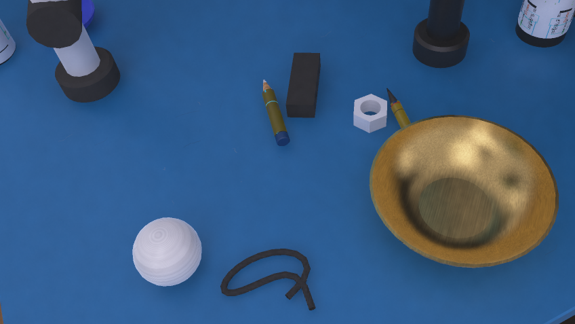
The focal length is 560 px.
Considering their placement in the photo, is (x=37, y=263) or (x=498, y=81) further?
(x=498, y=81)

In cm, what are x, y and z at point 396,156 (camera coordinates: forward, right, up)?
(59.9, 11.7, 0.6)

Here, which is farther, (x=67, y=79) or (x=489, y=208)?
(x=67, y=79)

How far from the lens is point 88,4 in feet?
2.73

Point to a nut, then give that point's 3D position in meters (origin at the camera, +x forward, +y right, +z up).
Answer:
(370, 106), at (0.670, 0.100, 0.067)

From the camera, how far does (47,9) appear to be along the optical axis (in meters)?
0.62

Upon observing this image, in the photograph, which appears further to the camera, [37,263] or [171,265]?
[37,263]

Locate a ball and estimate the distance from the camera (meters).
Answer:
(167, 251), 0.516 meters

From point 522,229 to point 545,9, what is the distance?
29.3 centimetres

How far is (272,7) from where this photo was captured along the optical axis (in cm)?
81.4

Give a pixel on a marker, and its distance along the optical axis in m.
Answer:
(274,115), 0.666 m

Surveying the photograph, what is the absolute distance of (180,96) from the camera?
0.72 m

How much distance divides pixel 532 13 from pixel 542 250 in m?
0.31

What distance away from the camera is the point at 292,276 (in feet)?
1.80

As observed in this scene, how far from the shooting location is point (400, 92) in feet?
2.27

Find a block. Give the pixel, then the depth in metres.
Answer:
(303, 85), 0.681 metres

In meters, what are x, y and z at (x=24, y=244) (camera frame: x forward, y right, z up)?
(0.609, -0.288, -0.090)

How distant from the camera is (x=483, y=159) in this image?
23.66 inches

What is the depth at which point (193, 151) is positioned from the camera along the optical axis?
665 millimetres

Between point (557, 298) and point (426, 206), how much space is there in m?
0.15

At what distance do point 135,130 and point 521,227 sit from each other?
457 mm
